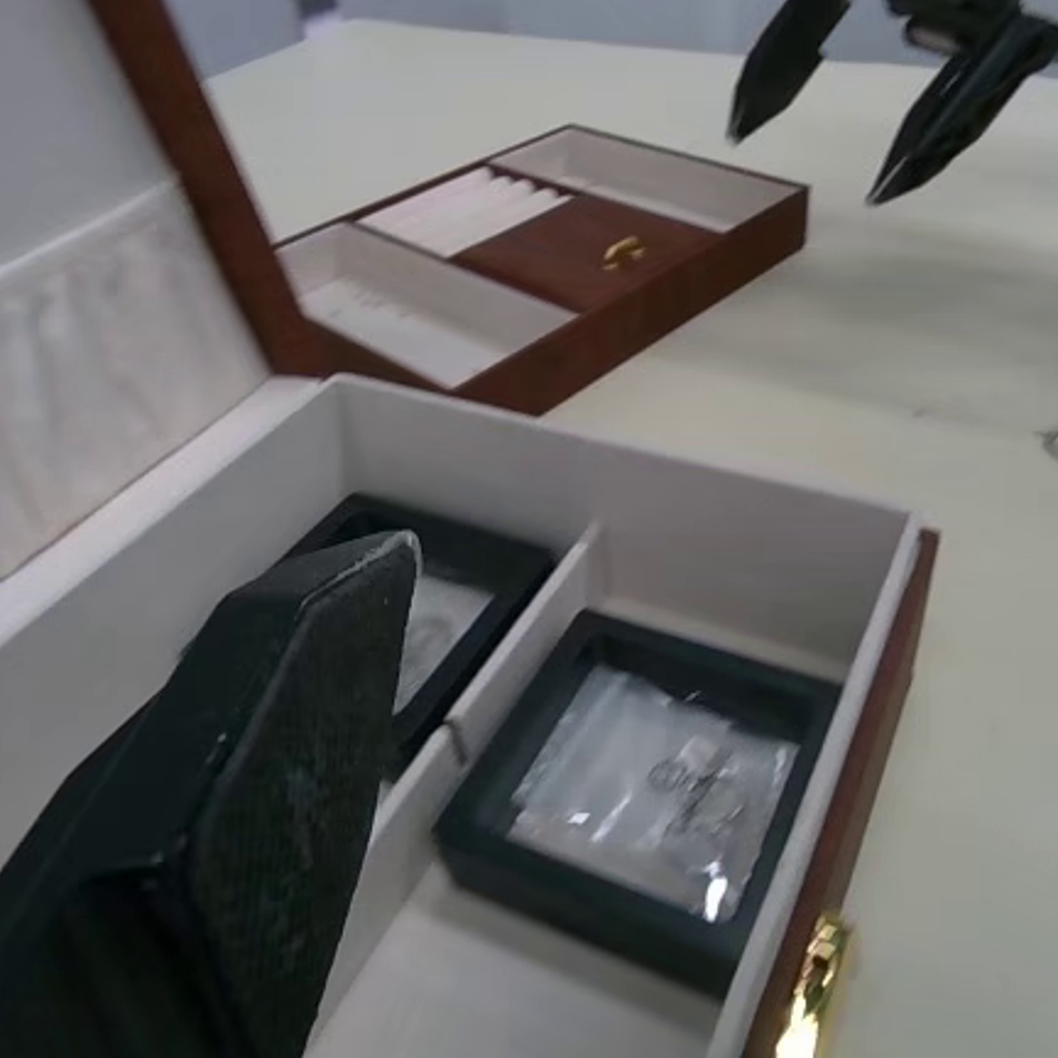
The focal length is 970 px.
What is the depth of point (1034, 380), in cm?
35.5
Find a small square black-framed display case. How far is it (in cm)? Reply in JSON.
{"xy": [767, 701], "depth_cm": 22.5}
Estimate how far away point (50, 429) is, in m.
0.227
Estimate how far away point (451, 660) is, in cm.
23.9
